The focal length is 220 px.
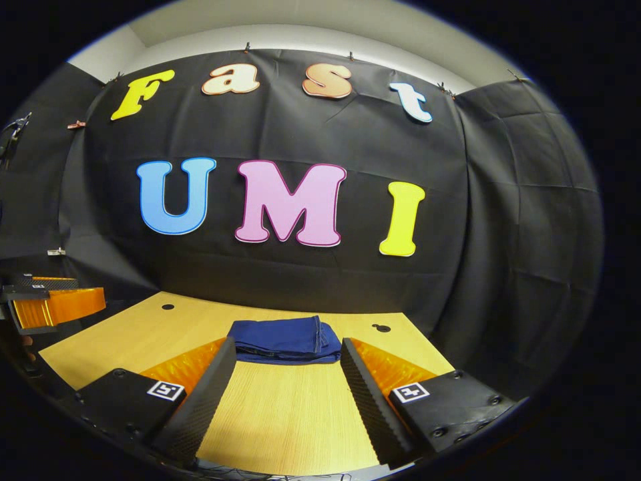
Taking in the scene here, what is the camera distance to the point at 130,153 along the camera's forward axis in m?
0.531

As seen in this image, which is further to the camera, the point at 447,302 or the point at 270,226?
the point at 447,302

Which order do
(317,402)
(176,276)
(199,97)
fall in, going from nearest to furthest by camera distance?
(317,402) → (199,97) → (176,276)

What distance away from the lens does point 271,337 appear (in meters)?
0.570

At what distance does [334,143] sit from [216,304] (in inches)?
33.29

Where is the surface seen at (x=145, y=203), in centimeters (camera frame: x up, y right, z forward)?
(16.6, -63.9, 58.5)

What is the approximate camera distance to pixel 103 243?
0.580m

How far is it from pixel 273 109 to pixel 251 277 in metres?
0.710

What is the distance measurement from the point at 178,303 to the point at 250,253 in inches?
16.91

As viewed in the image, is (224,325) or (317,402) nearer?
(317,402)

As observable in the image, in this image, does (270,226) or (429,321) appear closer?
(270,226)

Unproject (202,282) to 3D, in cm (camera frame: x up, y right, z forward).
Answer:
(-19.8, -47.5, 75.9)

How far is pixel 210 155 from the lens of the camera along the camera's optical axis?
0.612 m

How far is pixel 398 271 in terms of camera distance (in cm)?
79.0

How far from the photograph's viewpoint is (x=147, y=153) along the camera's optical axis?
550 mm

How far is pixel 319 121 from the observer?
650 millimetres

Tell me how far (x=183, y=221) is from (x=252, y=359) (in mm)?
559

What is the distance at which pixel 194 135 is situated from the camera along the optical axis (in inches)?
22.89

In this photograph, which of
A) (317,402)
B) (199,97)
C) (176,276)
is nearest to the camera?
(317,402)

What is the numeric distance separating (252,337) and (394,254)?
58.5cm

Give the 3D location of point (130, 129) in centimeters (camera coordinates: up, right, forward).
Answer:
(55.4, -75.7, 50.1)

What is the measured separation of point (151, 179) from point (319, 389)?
92.8 cm

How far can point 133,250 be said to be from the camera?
635 millimetres
